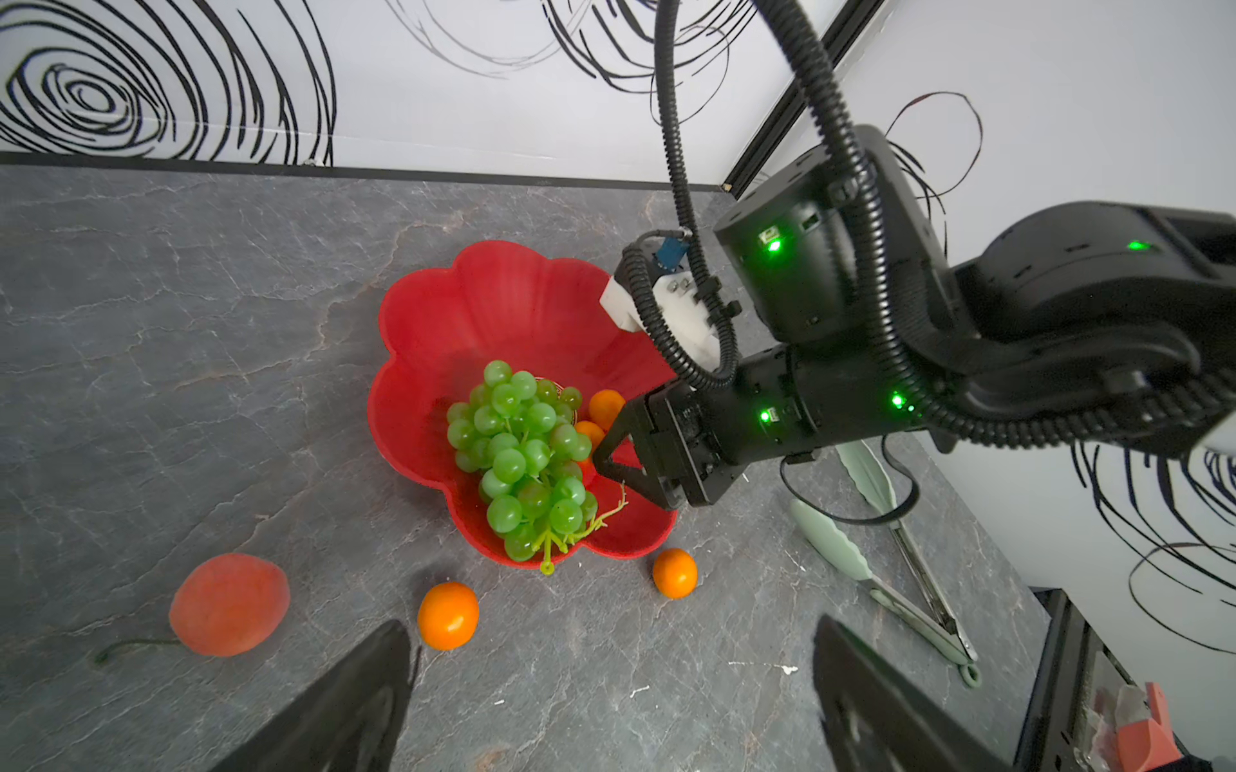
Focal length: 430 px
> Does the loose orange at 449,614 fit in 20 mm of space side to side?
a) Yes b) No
b
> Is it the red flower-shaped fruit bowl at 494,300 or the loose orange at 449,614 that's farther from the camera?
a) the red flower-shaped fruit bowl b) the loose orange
a
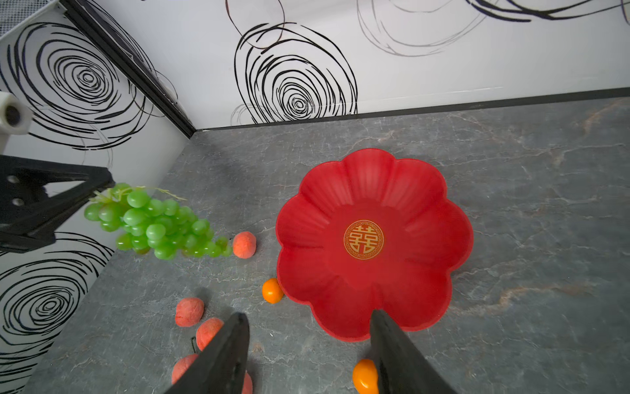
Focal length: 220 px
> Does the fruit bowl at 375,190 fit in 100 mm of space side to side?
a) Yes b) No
b
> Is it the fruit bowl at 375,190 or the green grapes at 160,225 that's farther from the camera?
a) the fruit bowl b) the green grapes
a
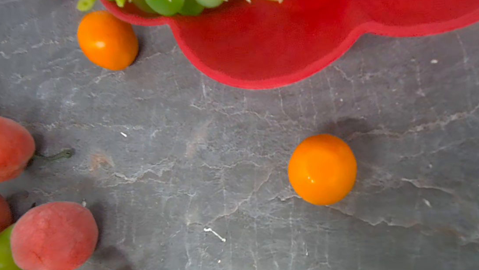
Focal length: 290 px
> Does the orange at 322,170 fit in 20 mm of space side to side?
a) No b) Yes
a
